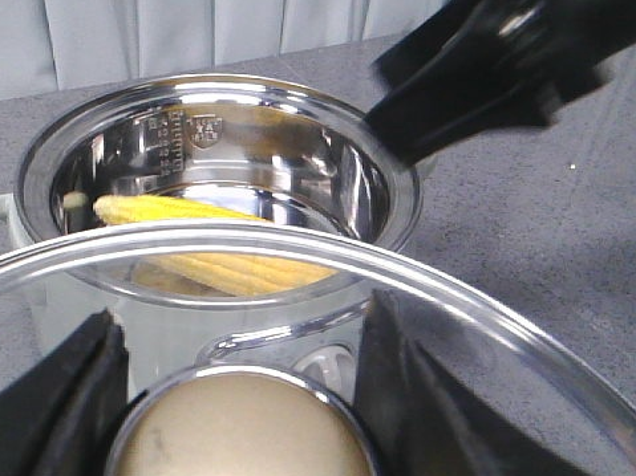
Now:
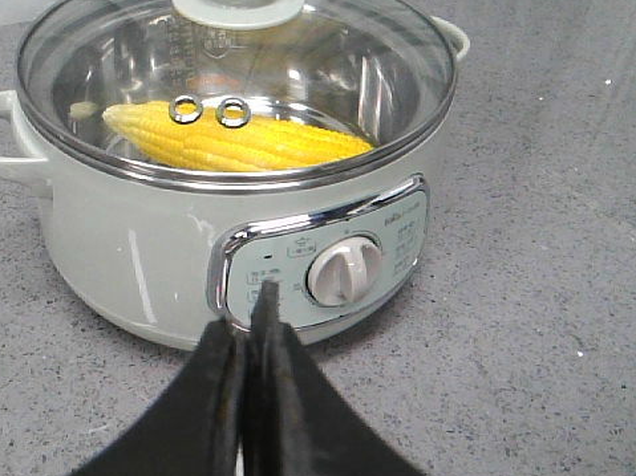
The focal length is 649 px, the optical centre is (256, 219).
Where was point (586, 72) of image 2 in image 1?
[552, 156]
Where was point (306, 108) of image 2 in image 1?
[288, 198]
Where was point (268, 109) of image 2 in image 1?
[253, 198]
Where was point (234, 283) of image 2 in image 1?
hidden
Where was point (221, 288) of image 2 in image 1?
hidden
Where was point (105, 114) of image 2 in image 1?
[96, 206]
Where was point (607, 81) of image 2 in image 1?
[572, 166]
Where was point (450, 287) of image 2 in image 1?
hidden
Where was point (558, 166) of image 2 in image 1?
[525, 252]
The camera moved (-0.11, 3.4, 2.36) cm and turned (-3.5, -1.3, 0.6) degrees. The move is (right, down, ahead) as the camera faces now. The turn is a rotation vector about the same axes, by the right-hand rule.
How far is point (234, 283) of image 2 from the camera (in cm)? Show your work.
In image 1: hidden, so can't triangulate
Depth by eye ≈ 30.0 cm
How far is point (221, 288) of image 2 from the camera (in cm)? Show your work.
In image 1: hidden, so can't triangulate
Depth by eye ≈ 30.2 cm
